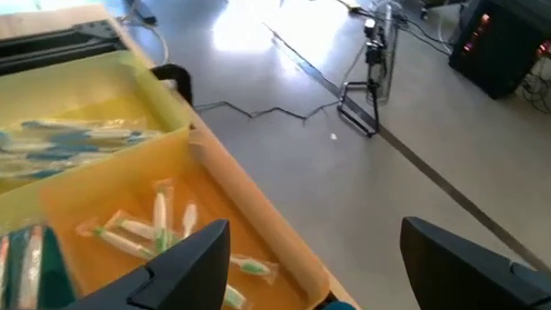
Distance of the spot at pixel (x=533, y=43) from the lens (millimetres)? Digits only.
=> 2166
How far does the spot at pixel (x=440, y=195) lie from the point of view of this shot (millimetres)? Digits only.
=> 1708
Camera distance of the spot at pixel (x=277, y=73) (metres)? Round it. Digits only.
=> 2.17
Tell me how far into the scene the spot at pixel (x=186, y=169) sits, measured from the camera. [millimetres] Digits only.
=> 468
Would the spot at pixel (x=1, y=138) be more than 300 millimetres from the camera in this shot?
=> yep
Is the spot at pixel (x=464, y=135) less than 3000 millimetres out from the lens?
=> yep
